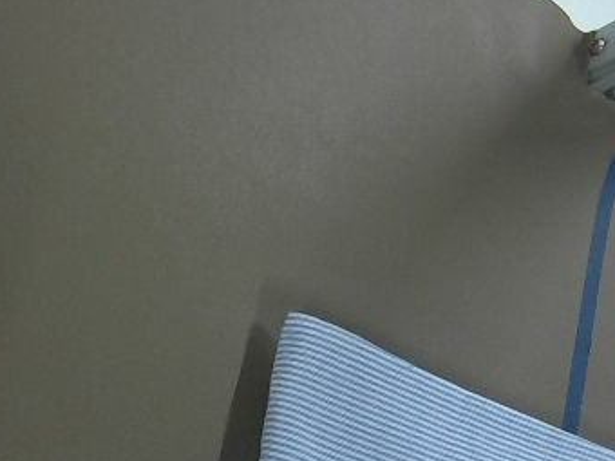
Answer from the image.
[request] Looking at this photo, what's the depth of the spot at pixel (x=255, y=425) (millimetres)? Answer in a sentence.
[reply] From where the picture was taken, the spot at pixel (x=255, y=425) is about 305 millimetres away.
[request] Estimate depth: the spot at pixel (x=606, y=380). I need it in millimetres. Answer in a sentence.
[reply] The distance between the camera and the spot at pixel (x=606, y=380) comes out to 409 millimetres.
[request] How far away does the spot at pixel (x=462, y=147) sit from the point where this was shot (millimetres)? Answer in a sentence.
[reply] Seen from the camera, the spot at pixel (x=462, y=147) lies at a depth of 393 millimetres.
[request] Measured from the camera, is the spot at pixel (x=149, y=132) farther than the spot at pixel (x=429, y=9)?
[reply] nope
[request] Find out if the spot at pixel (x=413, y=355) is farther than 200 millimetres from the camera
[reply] yep
